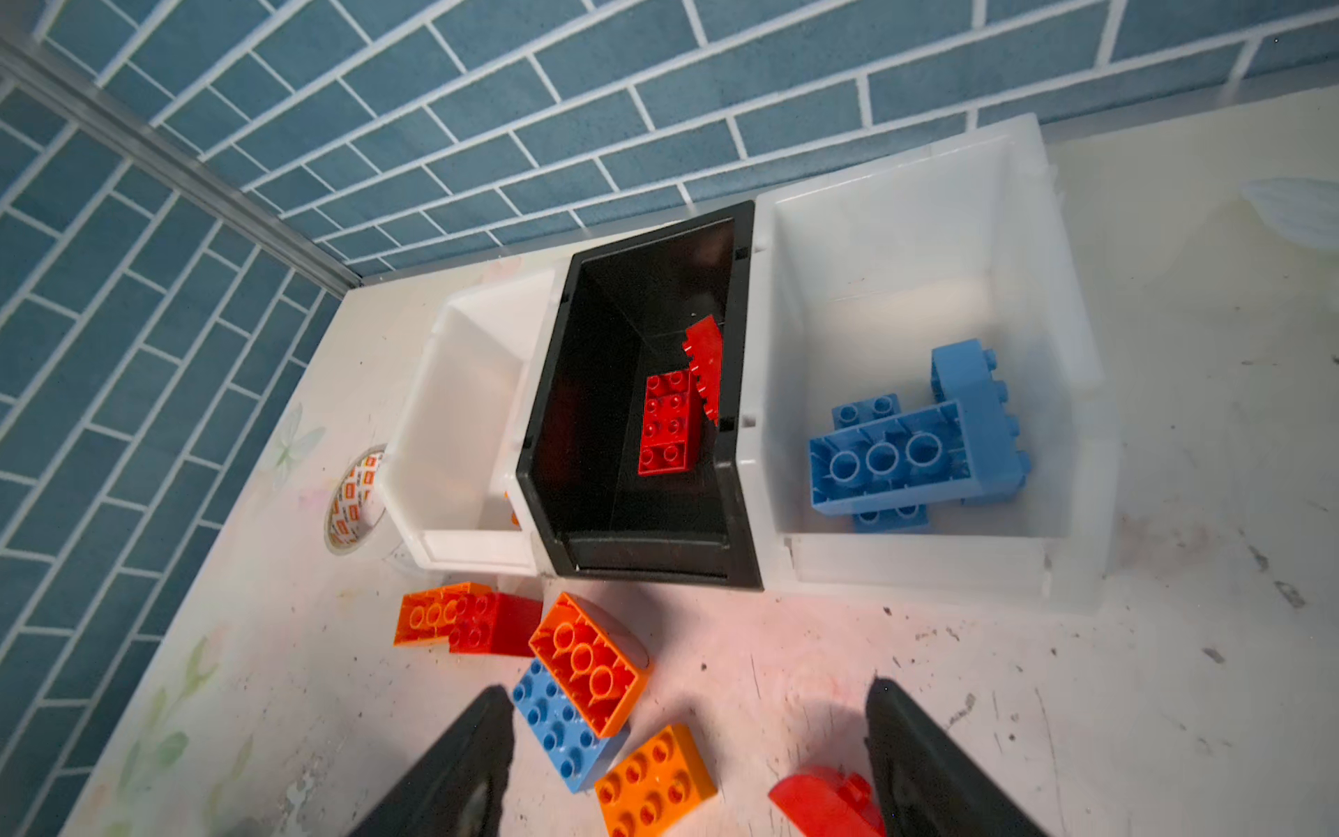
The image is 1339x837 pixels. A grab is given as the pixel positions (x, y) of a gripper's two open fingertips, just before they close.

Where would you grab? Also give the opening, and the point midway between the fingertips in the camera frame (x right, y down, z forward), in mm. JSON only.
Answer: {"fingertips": [[577, 723], [648, 601]], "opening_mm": 70, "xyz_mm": [-34, 116, 259]}

